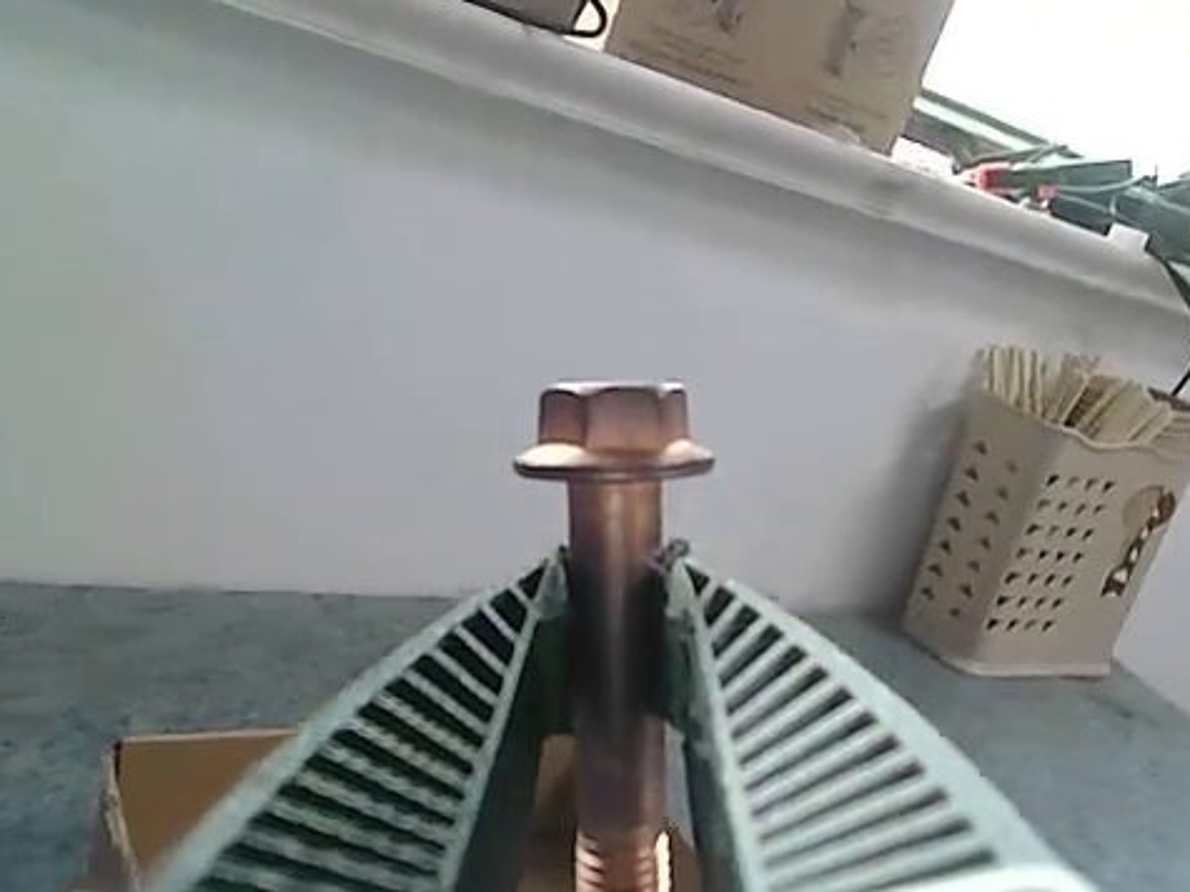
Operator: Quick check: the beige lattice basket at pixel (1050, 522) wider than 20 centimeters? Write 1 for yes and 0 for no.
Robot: 0
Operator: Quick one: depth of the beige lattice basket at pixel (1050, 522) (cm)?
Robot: 59.8 centimeters.
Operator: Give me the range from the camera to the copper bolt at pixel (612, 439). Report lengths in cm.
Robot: 11.7 centimeters.
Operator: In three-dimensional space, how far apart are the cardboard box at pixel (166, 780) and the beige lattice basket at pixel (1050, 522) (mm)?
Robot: 448 millimeters.
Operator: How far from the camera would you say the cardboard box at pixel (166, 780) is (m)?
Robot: 0.312 meters.
